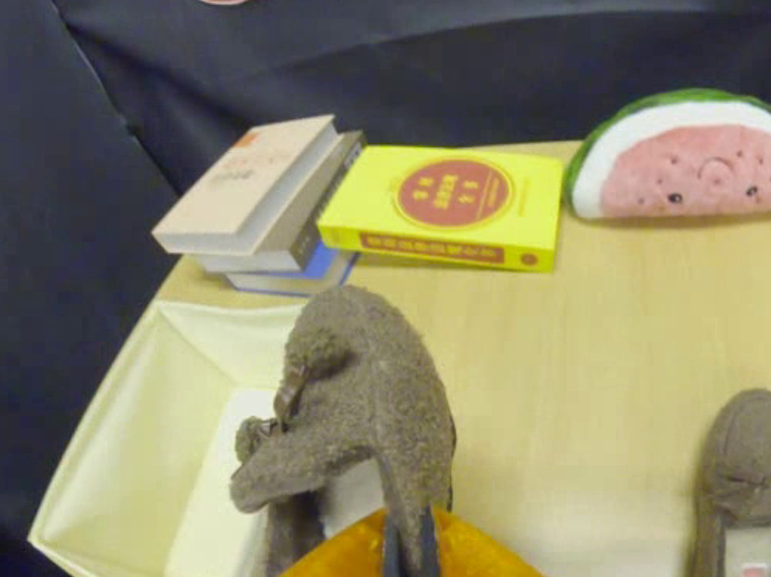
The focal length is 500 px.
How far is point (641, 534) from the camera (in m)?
0.297
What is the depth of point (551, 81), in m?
0.710
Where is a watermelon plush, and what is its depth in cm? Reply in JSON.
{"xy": [694, 157], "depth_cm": 44.7}
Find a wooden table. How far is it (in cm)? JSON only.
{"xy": [604, 373], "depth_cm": 41.2}
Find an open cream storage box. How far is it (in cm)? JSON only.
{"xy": [124, 467], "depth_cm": 33.0}
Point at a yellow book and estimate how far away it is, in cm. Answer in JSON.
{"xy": [449, 207], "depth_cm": 54.3}
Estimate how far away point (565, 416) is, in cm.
38.9
